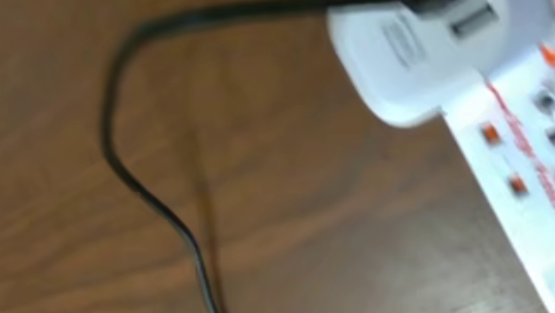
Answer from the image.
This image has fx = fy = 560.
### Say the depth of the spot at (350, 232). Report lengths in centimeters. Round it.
27cm.

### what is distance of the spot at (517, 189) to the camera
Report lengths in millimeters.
204mm.

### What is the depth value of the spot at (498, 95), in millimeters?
199mm.

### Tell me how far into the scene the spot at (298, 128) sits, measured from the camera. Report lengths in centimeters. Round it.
27cm.

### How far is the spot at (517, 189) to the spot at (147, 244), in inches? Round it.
8in.

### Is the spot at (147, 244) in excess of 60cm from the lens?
No.

